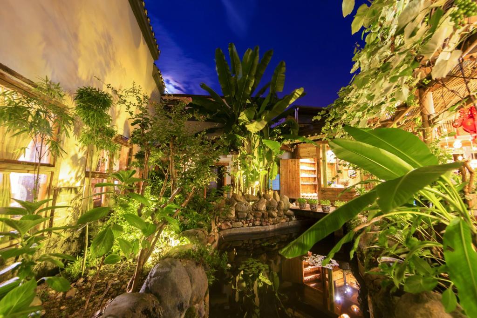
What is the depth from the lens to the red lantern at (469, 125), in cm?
224.0
